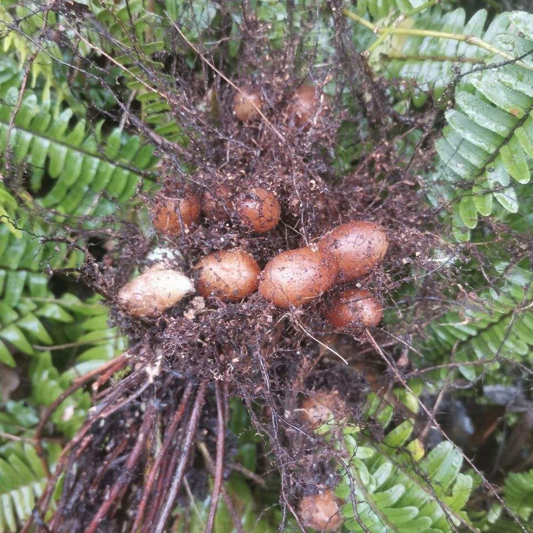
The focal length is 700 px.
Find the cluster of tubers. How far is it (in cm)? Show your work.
Location: (264, 216)
Edge pixels: (155, 227), (384, 254)
Span in the image = √((384 − 155)² + (254 − 227)²) = 231 px
True span ≈ 6.3 cm
Depth = focal length × true span / span in the image = 700 × 6.3 / 231 = 19.1 cm
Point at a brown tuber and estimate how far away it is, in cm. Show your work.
Location: (297, 276)
Edge pixels: (259, 291), (336, 262)
Span in the image = √((336 − 259)² + (291 − 262)²) = 82 px
True span ≈ 2.1 cm
Depth = focal length × true span / span in the image = 700 × 2.1 / 82 = 17.9 cm
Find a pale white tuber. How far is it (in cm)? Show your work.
Location: (154, 291)
Edge pixels: (119, 303), (190, 279)
Span in the image = √((190 − 119)² + (303 − 279)²) = 75 px
True span ≈ 2.1 cm
Depth = focal length × true span / span in the image = 700 × 2.1 / 75 = 19.6 cm
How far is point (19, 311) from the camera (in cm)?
23.3
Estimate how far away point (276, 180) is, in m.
0.193
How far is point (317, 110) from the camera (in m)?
0.197
